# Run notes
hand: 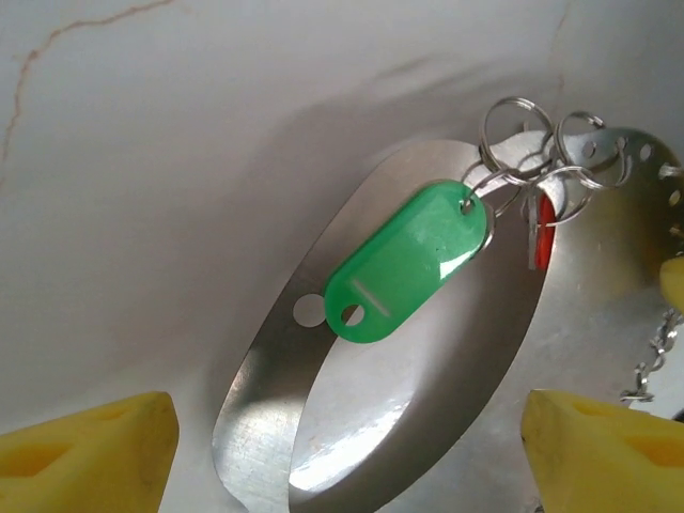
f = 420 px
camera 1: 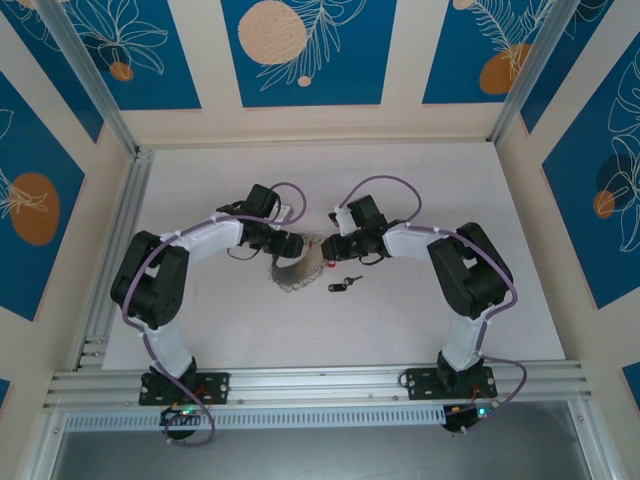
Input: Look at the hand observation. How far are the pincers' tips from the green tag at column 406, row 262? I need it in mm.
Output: 39 millimetres.
